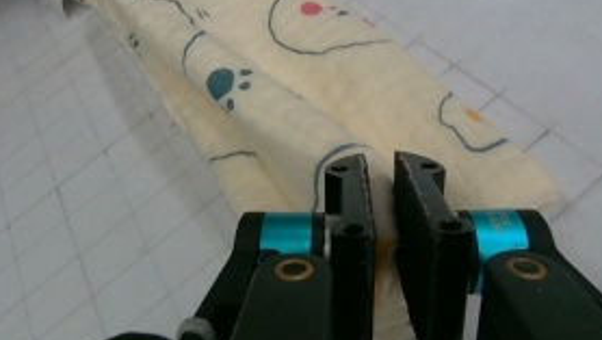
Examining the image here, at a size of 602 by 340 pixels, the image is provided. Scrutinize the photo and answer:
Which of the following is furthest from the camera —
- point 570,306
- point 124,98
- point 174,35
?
point 124,98

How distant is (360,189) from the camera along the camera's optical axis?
0.09 metres

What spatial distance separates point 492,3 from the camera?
0.16 metres

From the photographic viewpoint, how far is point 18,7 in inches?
11.85

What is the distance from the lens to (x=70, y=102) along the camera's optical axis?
22.5 cm

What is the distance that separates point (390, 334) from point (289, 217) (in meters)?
0.04

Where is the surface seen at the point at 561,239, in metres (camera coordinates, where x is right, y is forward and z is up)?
(0.066, 0.114, -0.017)

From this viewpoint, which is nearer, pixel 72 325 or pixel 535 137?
pixel 535 137

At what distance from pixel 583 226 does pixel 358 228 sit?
0.07 m

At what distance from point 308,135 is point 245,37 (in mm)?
70

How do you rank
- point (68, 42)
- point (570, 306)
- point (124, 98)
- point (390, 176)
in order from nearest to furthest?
1. point (570, 306)
2. point (390, 176)
3. point (124, 98)
4. point (68, 42)

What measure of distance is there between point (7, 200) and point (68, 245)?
4.9 cm

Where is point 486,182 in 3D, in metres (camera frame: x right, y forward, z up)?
(0.044, 0.108, -0.003)

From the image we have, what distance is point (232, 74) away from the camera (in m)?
0.17

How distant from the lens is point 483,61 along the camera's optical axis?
0.491 ft

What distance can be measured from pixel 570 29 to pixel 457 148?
0.07 meters

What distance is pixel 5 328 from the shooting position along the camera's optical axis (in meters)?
0.17

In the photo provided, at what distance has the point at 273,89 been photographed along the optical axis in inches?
6.11

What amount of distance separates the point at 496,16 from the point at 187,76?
11.4cm

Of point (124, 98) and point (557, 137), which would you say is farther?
point (124, 98)

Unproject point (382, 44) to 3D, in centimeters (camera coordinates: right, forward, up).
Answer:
(2.8, 16.1, 4.3)

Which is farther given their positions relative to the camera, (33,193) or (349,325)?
(33,193)

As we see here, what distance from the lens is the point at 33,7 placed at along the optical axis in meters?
0.29
